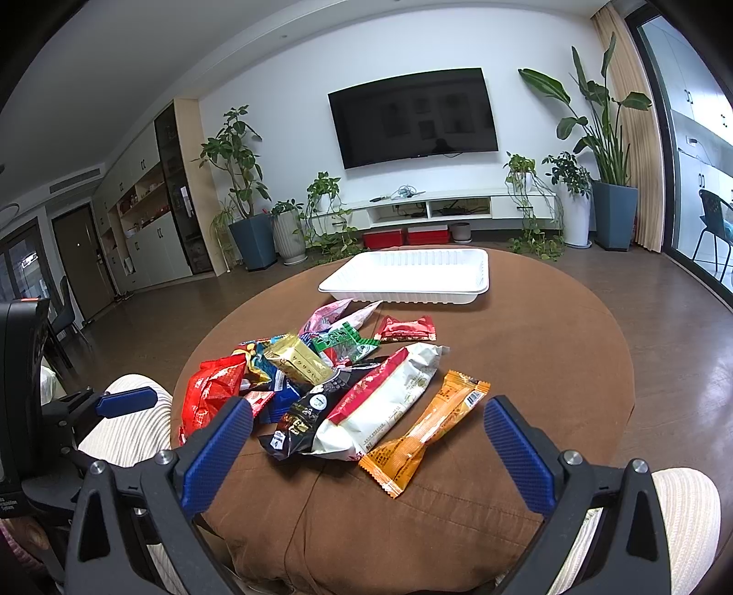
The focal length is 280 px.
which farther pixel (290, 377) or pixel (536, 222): Pixel (536, 222).
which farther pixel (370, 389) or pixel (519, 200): Pixel (519, 200).
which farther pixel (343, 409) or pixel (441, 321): Pixel (441, 321).
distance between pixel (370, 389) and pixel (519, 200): 77.4 inches.
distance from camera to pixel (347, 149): 79.0 inches.
